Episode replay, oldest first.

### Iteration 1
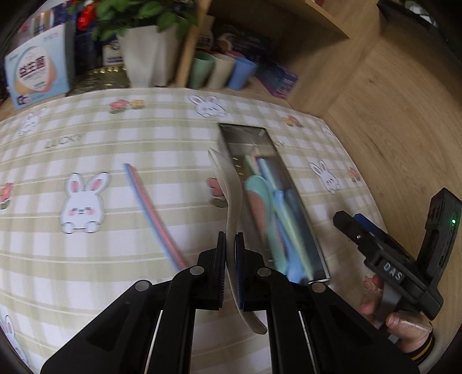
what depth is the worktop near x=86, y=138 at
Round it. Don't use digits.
Nine inches.
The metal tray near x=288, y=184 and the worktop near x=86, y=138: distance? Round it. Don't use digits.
Fourteen inches.
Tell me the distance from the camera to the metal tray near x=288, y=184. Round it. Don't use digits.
Ten inches.
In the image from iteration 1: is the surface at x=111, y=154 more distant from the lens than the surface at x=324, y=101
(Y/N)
N.

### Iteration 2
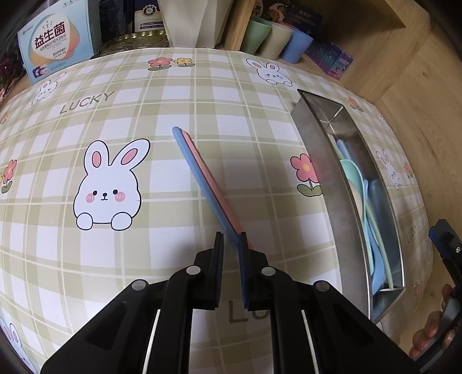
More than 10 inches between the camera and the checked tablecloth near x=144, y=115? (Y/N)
N.
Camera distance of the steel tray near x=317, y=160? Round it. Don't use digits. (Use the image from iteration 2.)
Seven inches.

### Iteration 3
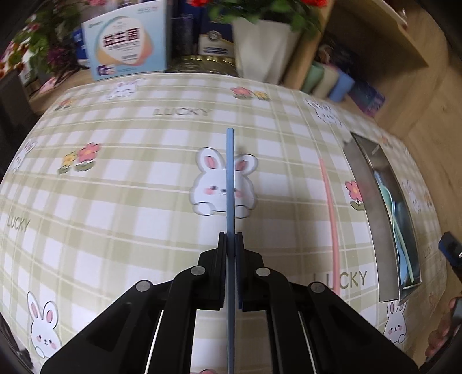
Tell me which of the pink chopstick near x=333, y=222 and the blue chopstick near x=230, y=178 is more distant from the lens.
The pink chopstick.
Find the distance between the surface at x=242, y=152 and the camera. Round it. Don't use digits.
Nine inches.
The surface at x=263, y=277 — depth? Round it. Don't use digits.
Three inches.
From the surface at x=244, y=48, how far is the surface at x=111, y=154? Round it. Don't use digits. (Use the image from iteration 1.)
Twenty-five inches.
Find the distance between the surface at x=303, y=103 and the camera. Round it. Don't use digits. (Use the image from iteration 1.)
Twenty-one inches.
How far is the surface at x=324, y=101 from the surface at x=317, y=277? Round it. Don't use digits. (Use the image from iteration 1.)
Twenty-three inches.
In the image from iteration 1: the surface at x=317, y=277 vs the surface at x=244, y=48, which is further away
The surface at x=244, y=48.
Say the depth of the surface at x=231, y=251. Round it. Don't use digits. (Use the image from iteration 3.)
Five inches.
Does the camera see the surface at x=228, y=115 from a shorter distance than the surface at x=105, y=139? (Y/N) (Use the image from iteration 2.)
N.
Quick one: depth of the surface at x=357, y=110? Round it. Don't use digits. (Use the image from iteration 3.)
Nineteen inches.
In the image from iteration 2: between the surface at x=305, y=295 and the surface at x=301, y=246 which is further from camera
The surface at x=301, y=246.
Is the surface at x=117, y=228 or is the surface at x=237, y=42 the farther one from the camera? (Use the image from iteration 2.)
The surface at x=237, y=42.
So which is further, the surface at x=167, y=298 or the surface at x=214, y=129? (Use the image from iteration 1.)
The surface at x=214, y=129.
